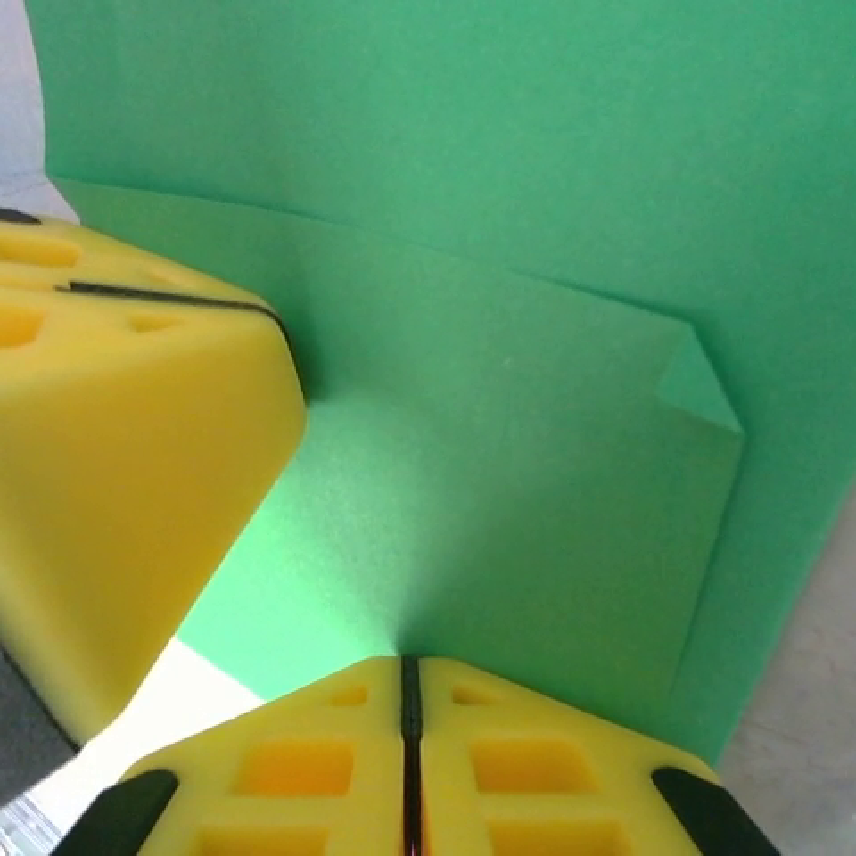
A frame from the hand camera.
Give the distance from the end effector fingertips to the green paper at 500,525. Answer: 33mm.
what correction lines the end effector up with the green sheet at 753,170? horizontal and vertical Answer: Right by 23mm and up by 67mm.
